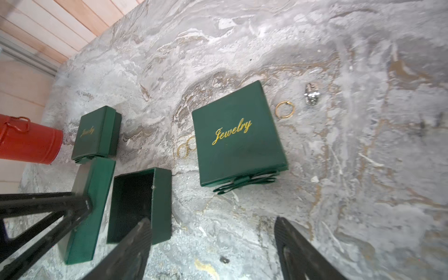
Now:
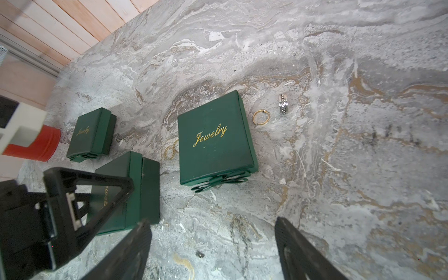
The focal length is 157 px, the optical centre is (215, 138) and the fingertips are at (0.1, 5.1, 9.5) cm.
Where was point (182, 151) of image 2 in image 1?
[201, 149]
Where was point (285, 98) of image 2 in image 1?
[315, 87]
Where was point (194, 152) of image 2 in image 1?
[214, 150]
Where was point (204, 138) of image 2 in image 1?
[225, 135]
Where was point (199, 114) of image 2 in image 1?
[217, 108]
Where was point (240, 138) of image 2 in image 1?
[267, 134]
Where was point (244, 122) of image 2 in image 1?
[270, 115]
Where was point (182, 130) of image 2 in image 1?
[198, 127]
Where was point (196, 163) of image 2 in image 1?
[218, 162]
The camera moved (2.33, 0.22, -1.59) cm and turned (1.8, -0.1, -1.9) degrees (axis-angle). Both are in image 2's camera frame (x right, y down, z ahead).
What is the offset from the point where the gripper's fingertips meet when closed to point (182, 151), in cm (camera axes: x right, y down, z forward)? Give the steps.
Match in image 1: (201, 149)
Lens distortion: small
With the camera's turn undone = (201, 149) rotated by (-1.8, 0.1, 1.9) degrees = (201, 153)
Parallax in x = 201 − 182 = 19 px
Pixels from centre = 201 − 215 = -14 px
Depth = (focal length × move right − pixels from centre × move ahead) / parallax = (157 × 2.33 − (-14) × (-1.59)) / 19 = (365.81 − 22.26) / 19 = 343.55 / 19 = 18.1 cm
Right of the camera = (x − centre x) × depth / focal length = (182 − 215) × 18.1 / 157 = -3.8 cm
Down from the camera = (y − centre y) × depth / focal length = (151 − 138) × 18.1 / 157 = 1.5 cm
Offset = (right, down, depth) − fingertips = (-3.8, 1.5, 18.1) − (0.1, 5.1, 9.5) = (-3.9, -3.6, 8.6) cm
Between the fingers? no
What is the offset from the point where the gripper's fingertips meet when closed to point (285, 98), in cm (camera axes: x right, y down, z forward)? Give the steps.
Match in image 1: (315, 87)
Lens distortion: small
With the camera's turn undone = (315, 87) rotated by (-1.8, 0.1, 1.9) degrees = (316, 96)
Parallax in x = 316 − 285 = 31 px
Pixels from centre = 316 − 215 = 101 px
Depth = (focal length × move right − pixels from centre × move ahead) / parallax = (157 × 2.33 − 101 × (-1.59)) / 31 = (365.81 − (-160.59)) / 31 = 526.4 / 31 = 17.0 cm
Right of the camera ≈ 7.7 cm
Down from the camera ≈ -4.0 cm
Offset = (right, down, depth) − fingertips = (7.7, -4.0, 17.0) − (0.1, 5.1, 9.5) = (7.6, -9.1, 7.5) cm
Between the fingers? no
